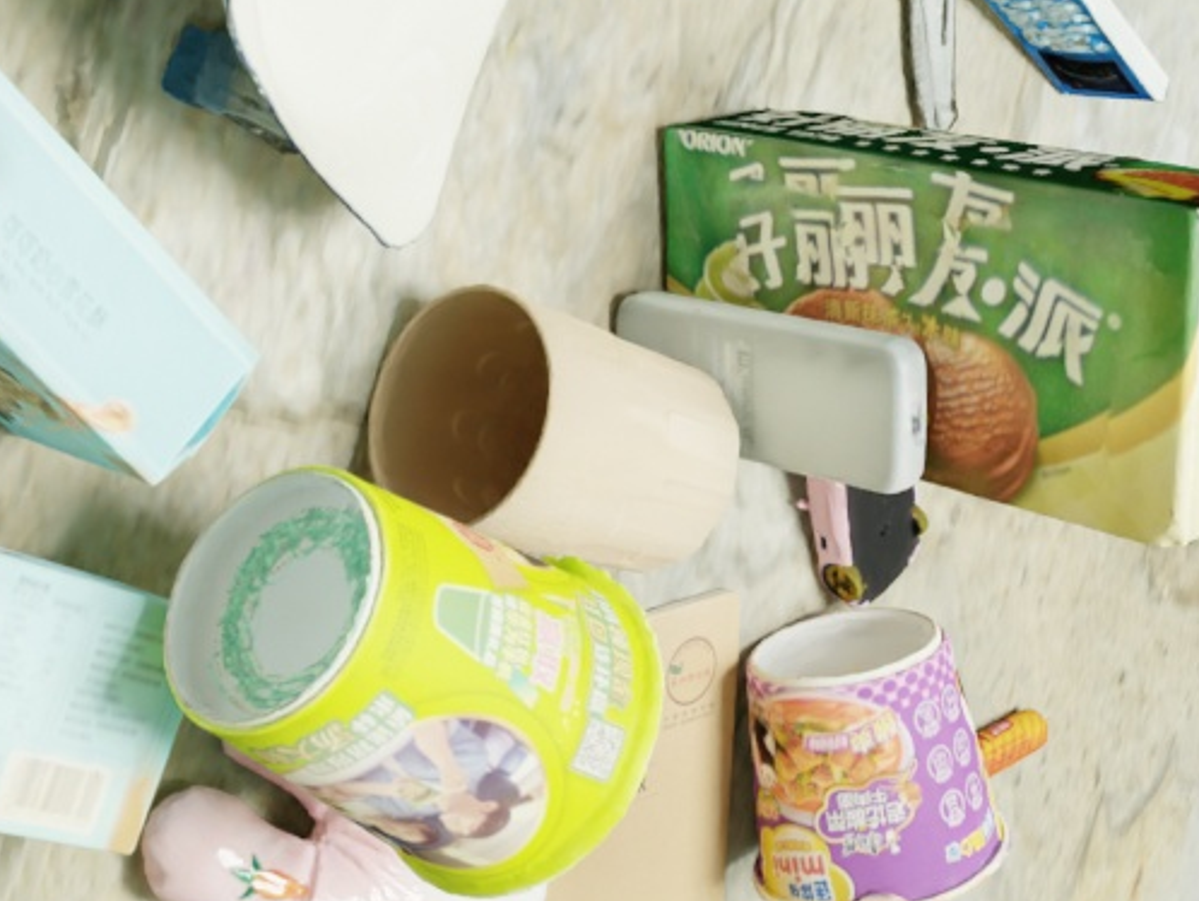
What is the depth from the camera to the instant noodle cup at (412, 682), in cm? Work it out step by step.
Opposite edges: (204, 530), (632, 801)
Real size parallel to the image plane ≈ 15.1 cm
Apparent size = sqrt((632 - 204)^2 + (801 - 530)^2) = 507 px
Focal length ≈ 2210 px
Distance = focal length * real size / apparent size = 2210 * 15.1 / 507 = 65.8 cm
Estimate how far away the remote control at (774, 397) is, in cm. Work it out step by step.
Opposite edges: (612, 330), (927, 388)
Real size parallel to the image plane ≈ 11.5 cm
Apparent size = sqrt((927 - 612)^2 + (388 - 330)^2) = 320 px
Distance = focal length * real size / apparent size = 2210 * 11.5 / 320 = 79.4 cm
